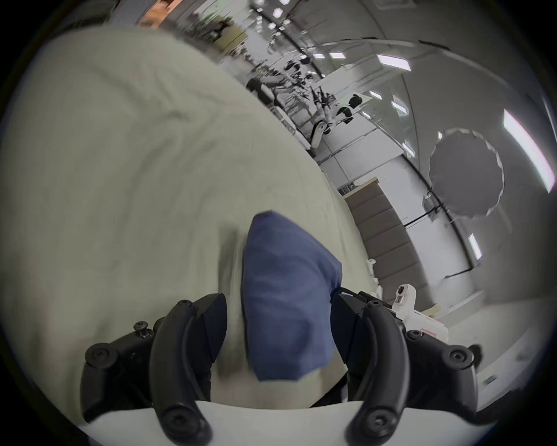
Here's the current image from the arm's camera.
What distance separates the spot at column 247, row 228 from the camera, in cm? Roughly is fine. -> Roughly 20cm from the viewpoint.
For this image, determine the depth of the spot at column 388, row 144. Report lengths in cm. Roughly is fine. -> Its depth is about 254cm.
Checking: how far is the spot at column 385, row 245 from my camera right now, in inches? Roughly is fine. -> It's roughly 41in from the lens.
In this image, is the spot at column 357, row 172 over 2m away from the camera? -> Yes.
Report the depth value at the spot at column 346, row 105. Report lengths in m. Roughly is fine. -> Around 2.04m.
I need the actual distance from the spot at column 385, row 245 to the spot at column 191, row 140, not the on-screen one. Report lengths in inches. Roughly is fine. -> 50in
